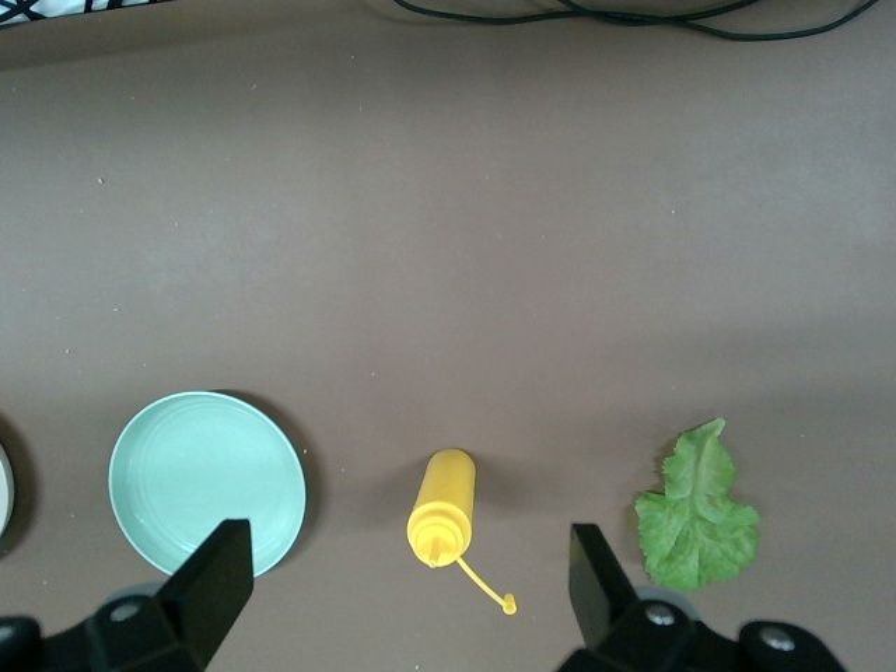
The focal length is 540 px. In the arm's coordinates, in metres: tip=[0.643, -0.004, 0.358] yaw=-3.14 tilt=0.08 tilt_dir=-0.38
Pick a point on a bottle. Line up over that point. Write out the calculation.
Bottle: pixel (440, 524)
Where the gripper would land: (465, 368)
Error right in the picture ≈ -0.013 m
Error up in the picture ≈ -0.092 m
Picture right, in the arm's axes = (cos(yaw), sin(yaw)) = (cos(-3.14), sin(-3.14)) = (-1.000, -0.002)
Picture up, in the arm's axes = (-sin(yaw), cos(yaw)) = (0.002, -1.000)
Move = error right · picture right + error up · picture up = -0.013 · (-1.000, -0.002) + (-0.092) · (0.002, -1.000) = (0.013, 0.092) m
Goal = tip + move = (0.643, -0.004) + (0.013, 0.092) = (0.656, 0.088) m
Distance to move = √(0.013² + 0.092²) = 0.093 m
Lined up before the move (within 0.02 m)? 0.093 ≥ 0.02, so no
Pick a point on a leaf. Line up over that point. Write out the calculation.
Leaf: pixel (697, 535)
Where the gripper would land: (465, 368)
Error right in the picture ≈ 0.221 m
Error up in the picture ≈ -0.161 m
Picture right, in the arm's axes = (cos(yaw), sin(yaw)) = (cos(-3.14), sin(-3.14)) = (-1.000, -0.002)
Picture up, in the arm's axes = (-sin(yaw), cos(yaw)) = (0.002, -1.000)
Move = error right · picture right + error up · picture up = 0.221 · (-1.000, -0.002) + (-0.161) · (0.002, -1.000) = (-0.221, 0.161) m
Goal = tip + move = (0.643, -0.004) + (-0.221, 0.161) = (0.422, 0.157) m
Distance to move = √((-0.221)² + 0.161²) = 0.273 m
Lined up before the move (within 0.02 m)? 0.273 ≥ 0.02, so no
